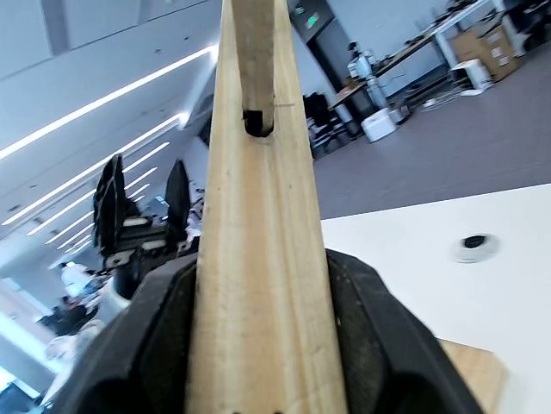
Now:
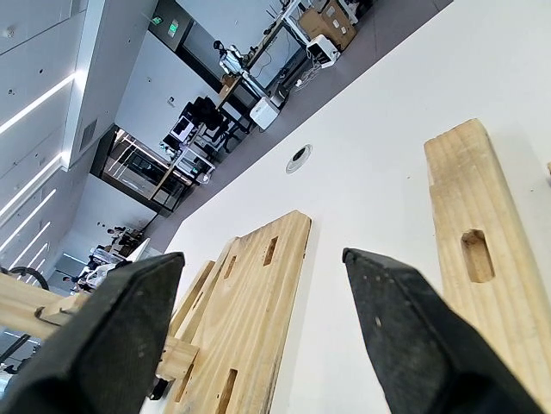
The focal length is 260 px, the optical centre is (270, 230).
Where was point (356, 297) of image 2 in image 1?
on the gripper
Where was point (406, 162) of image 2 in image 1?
out of view
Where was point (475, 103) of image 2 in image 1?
out of view
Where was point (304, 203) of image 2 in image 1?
[468, 327]
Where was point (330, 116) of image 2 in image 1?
[522, 214]
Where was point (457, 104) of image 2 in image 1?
out of view
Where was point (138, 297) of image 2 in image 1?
on the gripper
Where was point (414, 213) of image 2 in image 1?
out of view
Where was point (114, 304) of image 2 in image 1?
on the gripper
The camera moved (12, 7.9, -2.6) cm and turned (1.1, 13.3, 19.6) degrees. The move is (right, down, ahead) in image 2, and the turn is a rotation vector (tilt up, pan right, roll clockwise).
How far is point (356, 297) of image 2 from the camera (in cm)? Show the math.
Match in image 1: it moves with the camera, so can't triangulate
Estimated depth ~ 8.8 cm
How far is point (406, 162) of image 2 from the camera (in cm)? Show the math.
Match in image 1: out of view, so can't triangulate
Estimated depth ~ 23.5 cm
